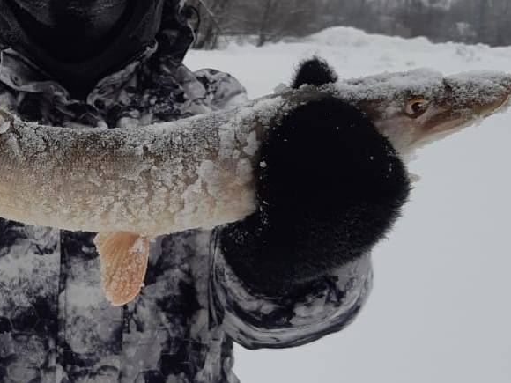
Planning a pinch grasp: is the black fur mitten located at column 316, row 195 narrower than the 68 millimetres finger gap? Answer yes or no. no
distance camera the black fur mitten located at column 316, row 195 666 millimetres
Now find how far the pike fish located at column 146, row 155 is from the black fur mitten located at column 316, row 195. 137 millimetres
